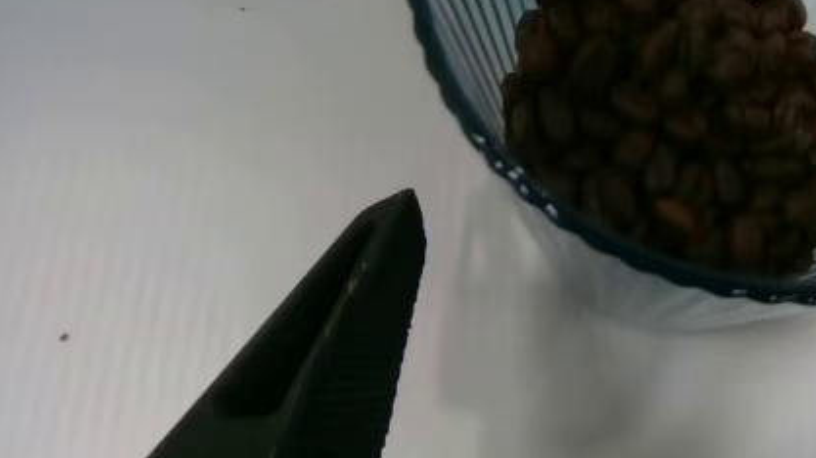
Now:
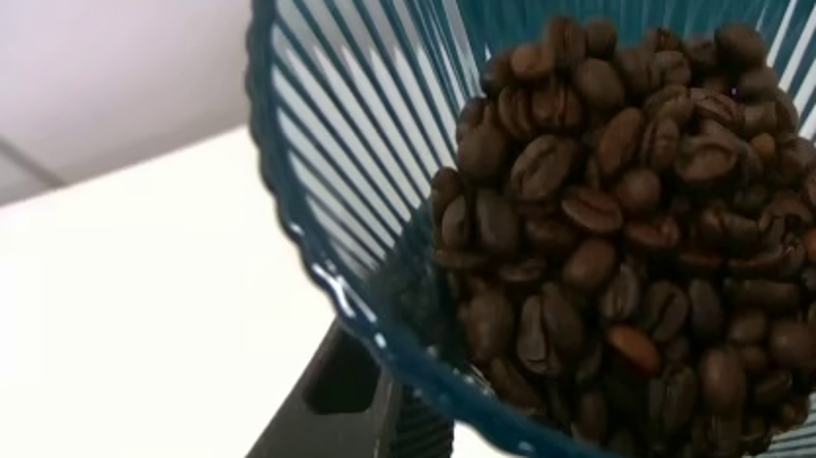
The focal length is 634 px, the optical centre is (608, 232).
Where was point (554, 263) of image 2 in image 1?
moved
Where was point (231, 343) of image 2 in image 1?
out of view
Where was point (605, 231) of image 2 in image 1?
moved
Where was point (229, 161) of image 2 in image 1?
out of view
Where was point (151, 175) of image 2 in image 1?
out of view
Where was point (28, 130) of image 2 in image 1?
out of view
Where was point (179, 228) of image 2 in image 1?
out of view
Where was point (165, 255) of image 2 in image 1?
out of view
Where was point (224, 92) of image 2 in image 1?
out of view
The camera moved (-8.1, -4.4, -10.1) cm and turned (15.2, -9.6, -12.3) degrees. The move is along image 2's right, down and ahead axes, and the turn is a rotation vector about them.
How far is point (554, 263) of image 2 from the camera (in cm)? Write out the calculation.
Match in image 1: it moved, so can't triangulate
Estimated depth ≈ 9.4 cm
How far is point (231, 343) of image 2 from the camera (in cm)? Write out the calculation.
Match in image 1: out of view, so can't triangulate
Estimated depth ≈ 29.2 cm
